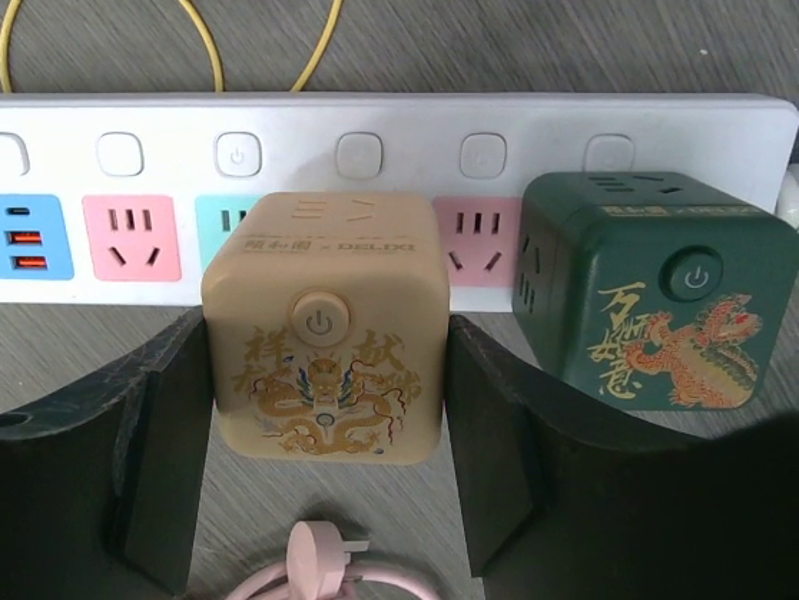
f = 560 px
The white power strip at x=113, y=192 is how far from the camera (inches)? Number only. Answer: 7.9
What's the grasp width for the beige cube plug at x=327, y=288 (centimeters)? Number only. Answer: 5.3
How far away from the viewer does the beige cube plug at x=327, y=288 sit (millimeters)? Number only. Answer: 120
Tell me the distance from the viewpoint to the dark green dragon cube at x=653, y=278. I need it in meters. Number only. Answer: 0.139
